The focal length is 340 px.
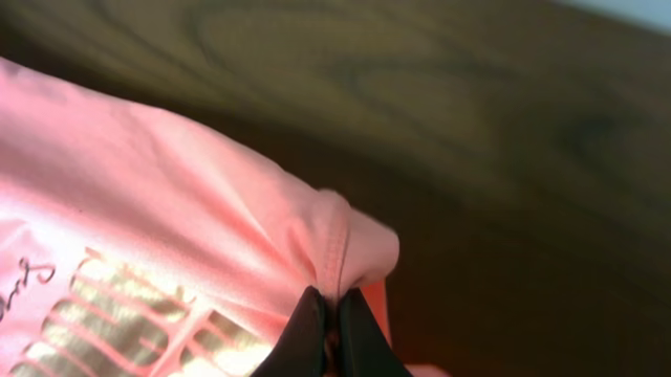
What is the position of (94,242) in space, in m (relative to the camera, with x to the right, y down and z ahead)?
(-0.115, 0.027, 0.163)

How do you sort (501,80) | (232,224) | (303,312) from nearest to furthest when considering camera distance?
(303,312), (232,224), (501,80)

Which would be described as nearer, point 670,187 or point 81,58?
point 670,187

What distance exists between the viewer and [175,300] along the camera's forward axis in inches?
6.32

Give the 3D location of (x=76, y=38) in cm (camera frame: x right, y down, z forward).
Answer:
(-16.3, -9.5, 21.4)

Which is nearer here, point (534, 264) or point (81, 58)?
point (534, 264)

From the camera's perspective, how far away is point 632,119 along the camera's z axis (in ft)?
0.615

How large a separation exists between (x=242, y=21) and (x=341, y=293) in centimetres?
19.0

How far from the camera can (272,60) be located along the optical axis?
204 millimetres

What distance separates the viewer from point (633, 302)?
162mm

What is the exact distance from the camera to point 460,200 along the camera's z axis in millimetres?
178

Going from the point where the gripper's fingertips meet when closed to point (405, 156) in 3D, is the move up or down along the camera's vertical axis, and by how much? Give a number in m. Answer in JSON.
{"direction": "up", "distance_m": 0.051}

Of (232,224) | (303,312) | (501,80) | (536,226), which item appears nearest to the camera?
(303,312)

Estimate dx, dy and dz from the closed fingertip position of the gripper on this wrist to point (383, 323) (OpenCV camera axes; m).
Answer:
(0.024, 0.029, 0.065)

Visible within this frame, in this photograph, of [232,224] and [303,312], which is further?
[232,224]

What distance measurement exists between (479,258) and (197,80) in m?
0.187

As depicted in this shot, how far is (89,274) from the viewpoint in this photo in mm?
164

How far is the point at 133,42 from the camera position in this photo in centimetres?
21.1

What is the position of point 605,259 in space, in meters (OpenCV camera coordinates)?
(0.136, 0.036, 0.168)

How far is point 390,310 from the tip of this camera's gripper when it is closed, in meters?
0.080

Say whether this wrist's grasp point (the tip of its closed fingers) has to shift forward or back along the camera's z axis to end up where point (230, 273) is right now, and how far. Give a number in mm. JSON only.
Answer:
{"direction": "forward", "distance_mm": 55}

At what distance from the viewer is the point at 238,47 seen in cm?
20.7

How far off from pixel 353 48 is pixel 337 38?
13 mm

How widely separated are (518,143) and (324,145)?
0.349 feet

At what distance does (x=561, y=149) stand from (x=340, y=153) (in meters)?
0.121

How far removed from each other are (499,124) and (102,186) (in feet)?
0.693

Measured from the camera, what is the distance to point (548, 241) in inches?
6.73
